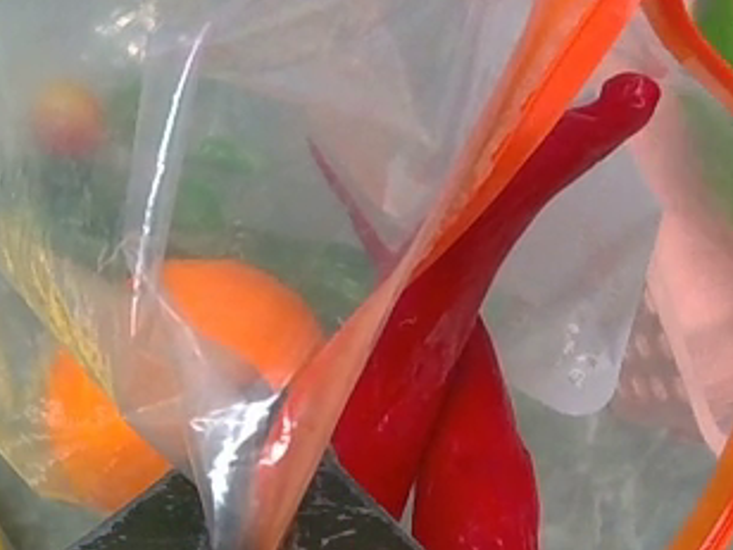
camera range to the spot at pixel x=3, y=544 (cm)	27.6
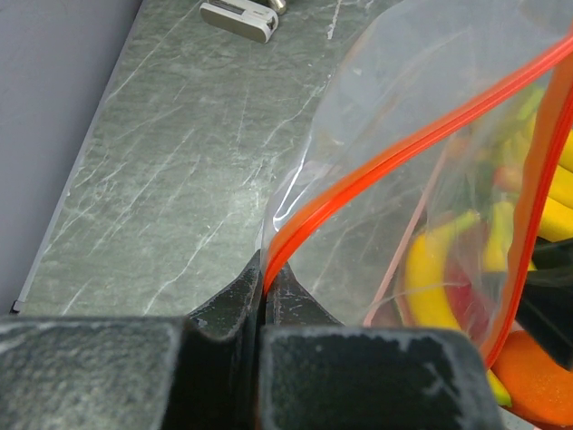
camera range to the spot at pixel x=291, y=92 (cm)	45.9
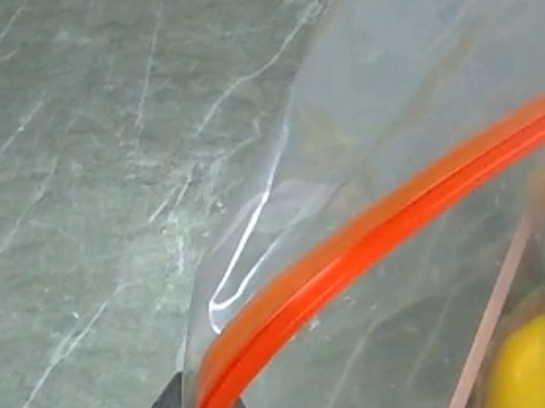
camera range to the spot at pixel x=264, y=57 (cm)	45.2
